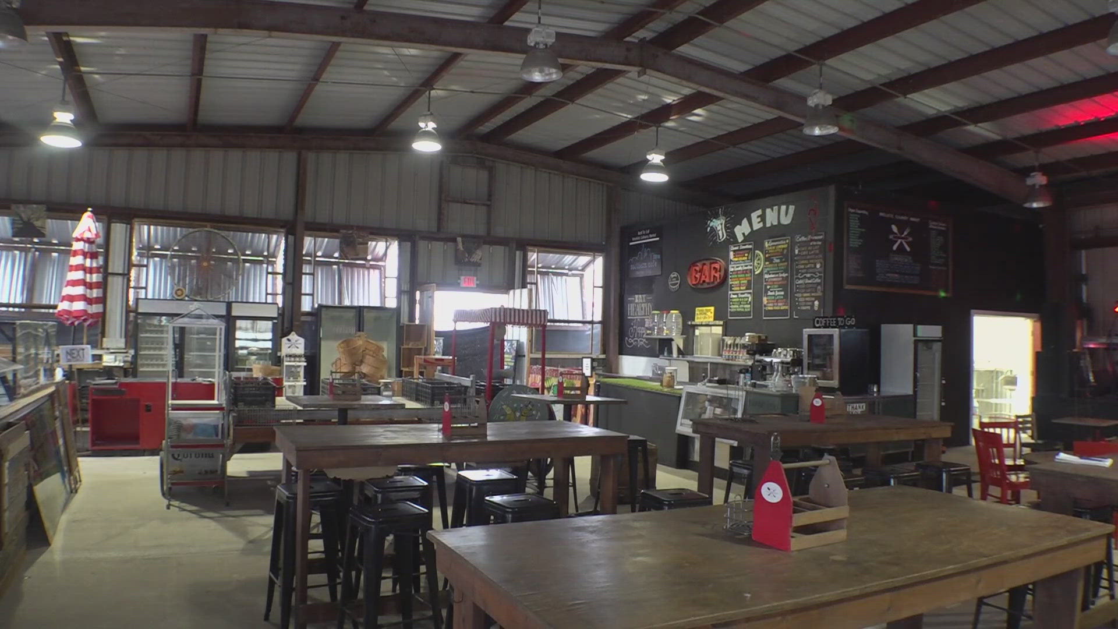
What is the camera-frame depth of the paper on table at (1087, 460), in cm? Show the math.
Opposite edges: (1054, 457), (1114, 462)
Physical size across the view ≈ 31.9 cm
Apparent size = √((1114 - 1054)² + (462 - 457)²) = 60 px
Focal length ≈ 780 px
Distance from the camera = focal length × physical size / apparent size = 780 × 31.9 / 60 = 414.7 cm
